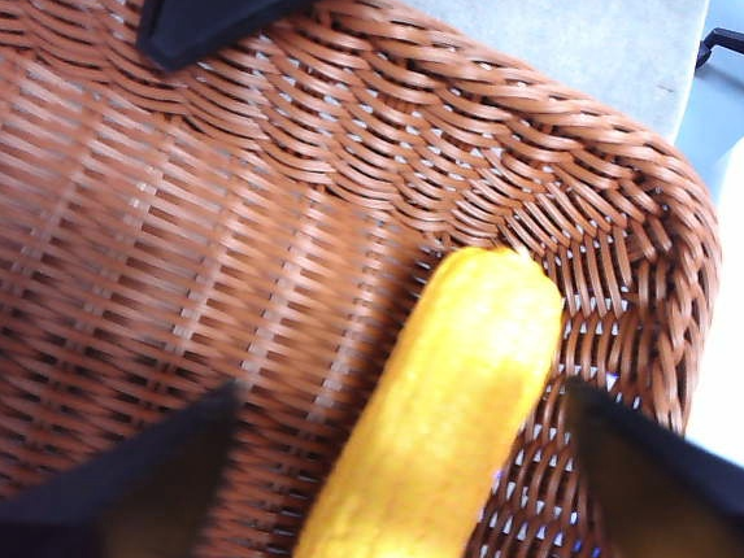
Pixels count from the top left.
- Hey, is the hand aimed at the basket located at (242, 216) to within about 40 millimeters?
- no
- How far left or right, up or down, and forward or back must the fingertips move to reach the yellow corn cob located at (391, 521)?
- 3 millimeters left, 50 millimeters down, 17 millimeters forward
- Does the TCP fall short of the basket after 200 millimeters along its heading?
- no
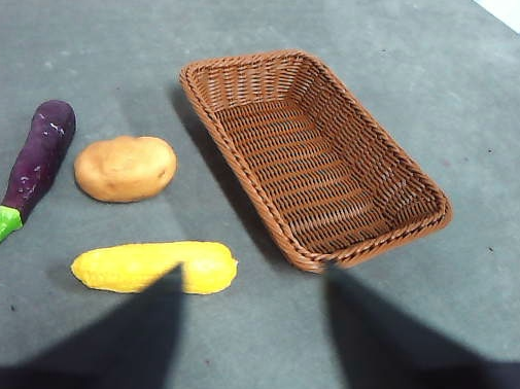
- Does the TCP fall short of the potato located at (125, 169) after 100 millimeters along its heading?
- yes
